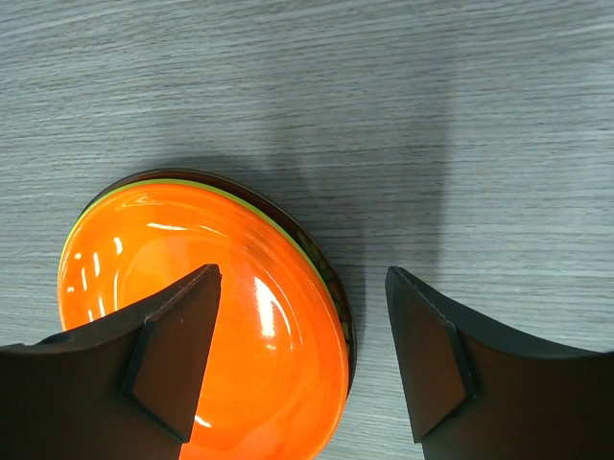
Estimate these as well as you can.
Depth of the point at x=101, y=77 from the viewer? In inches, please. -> 7.1 in
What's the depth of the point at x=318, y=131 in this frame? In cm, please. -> 15.9 cm
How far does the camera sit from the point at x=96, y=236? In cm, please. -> 17.5 cm
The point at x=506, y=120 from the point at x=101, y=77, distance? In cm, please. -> 18.2 cm
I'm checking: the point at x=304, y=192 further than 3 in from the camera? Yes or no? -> yes
